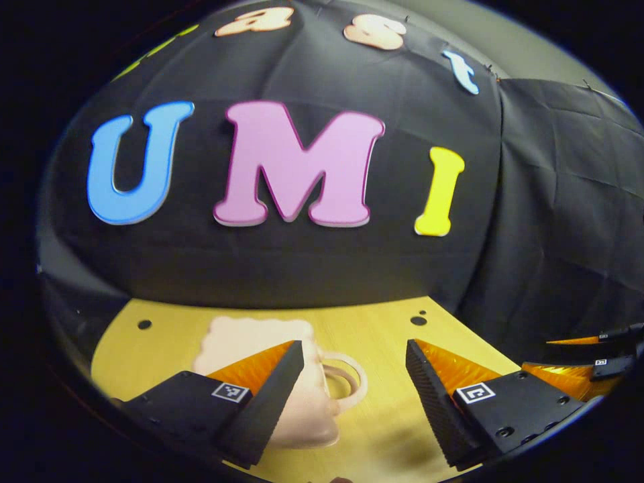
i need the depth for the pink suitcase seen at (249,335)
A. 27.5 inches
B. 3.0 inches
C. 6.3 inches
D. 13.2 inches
D. 13.2 inches
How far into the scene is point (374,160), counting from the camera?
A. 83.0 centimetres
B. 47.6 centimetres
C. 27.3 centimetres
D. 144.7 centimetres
B. 47.6 centimetres
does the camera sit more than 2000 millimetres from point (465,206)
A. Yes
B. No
B. No
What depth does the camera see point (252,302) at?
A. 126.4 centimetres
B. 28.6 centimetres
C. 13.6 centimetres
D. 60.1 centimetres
D. 60.1 centimetres
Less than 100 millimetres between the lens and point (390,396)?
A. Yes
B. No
B. No
